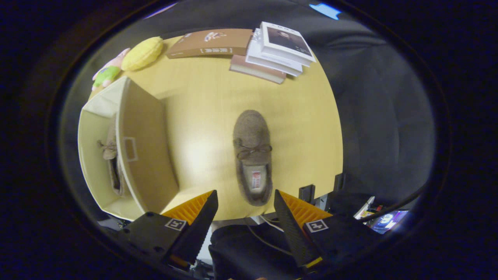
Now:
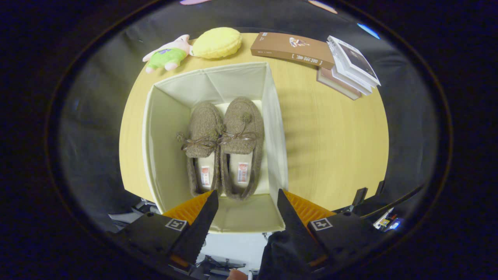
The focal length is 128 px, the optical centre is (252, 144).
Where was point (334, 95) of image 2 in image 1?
[250, 82]
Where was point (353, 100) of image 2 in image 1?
[279, 84]
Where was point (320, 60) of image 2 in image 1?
[229, 48]
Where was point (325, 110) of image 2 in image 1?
[234, 100]
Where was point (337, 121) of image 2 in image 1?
[251, 110]
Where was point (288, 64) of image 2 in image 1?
[200, 60]
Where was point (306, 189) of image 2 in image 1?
[219, 190]
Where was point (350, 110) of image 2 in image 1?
[273, 96]
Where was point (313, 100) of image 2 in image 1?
[219, 92]
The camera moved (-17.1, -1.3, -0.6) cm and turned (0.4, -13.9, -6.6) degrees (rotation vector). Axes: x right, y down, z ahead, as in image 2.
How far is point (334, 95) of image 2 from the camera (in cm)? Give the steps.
Match in image 1: (250, 82)
Lens distortion: too large to triangulate
Estimated depth ≈ 32.2 cm
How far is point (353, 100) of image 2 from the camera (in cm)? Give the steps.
Match in image 1: (279, 84)
Lens distortion: too large to triangulate
Estimated depth ≈ 32.0 cm
